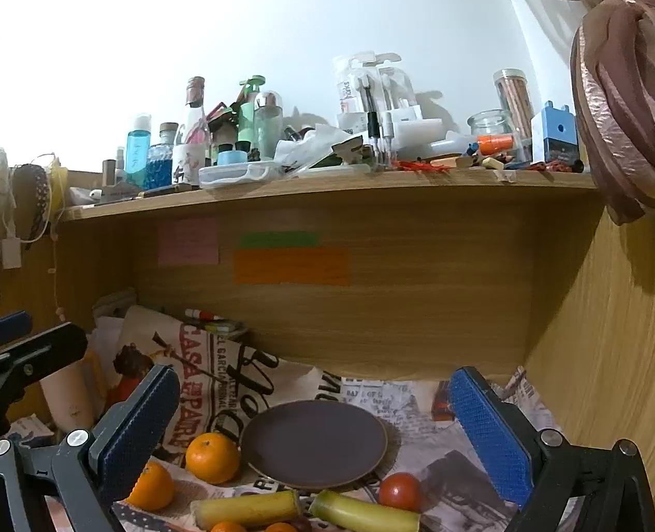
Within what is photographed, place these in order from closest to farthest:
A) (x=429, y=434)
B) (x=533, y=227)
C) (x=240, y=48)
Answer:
1. (x=429, y=434)
2. (x=533, y=227)
3. (x=240, y=48)

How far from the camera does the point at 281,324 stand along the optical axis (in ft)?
1.828

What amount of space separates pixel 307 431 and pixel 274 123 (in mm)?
438

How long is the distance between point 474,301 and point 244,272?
0.400m

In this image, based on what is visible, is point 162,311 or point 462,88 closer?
point 462,88

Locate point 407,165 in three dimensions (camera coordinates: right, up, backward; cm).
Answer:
(7.7, 9.7, -29.3)

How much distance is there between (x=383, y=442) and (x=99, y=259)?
593 mm

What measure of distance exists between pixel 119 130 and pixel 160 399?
772 mm

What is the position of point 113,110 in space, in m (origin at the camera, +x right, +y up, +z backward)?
(-0.526, 0.397, -0.596)

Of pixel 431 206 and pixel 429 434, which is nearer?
pixel 429 434

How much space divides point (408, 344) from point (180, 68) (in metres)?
0.728

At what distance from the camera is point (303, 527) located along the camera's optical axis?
228 millimetres

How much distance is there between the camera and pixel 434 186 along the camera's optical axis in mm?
275

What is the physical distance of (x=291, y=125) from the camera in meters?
0.523

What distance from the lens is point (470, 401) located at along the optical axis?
9.1 cm

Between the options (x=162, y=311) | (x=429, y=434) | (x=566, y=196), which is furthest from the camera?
(x=162, y=311)

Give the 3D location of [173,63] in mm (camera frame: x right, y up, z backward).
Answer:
(-338, 462, -551)

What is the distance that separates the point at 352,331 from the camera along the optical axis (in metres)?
0.532

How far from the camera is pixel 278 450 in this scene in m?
0.368

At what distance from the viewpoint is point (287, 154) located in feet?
1.123

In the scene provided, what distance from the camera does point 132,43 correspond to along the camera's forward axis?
1.854 feet

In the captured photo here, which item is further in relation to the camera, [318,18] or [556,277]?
[318,18]

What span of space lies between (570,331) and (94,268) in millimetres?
786
